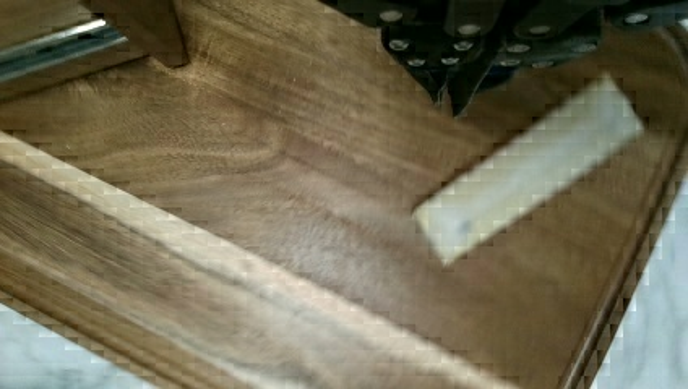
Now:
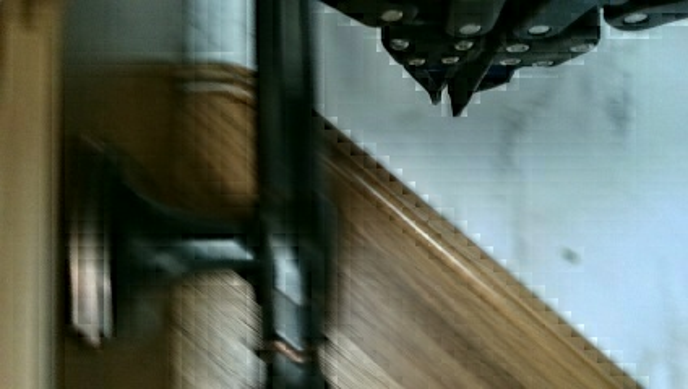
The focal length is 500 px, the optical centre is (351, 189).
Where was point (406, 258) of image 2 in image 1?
out of view
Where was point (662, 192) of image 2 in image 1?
out of view
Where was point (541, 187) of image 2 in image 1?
out of view
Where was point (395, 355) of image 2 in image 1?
out of view
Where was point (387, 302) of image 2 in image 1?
out of view
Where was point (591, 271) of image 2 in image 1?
out of view
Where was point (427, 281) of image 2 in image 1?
out of view
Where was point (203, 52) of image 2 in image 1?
out of view
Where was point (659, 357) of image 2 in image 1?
out of view
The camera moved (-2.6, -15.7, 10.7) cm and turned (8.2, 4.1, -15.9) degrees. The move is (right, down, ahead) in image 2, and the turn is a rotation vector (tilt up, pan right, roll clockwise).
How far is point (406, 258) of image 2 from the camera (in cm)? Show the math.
Same point in image 1: out of view, so can't triangulate
Depth ≈ 21.1 cm
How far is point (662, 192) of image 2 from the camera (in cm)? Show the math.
Same point in image 1: out of view, so can't triangulate
Depth ≈ 23.0 cm
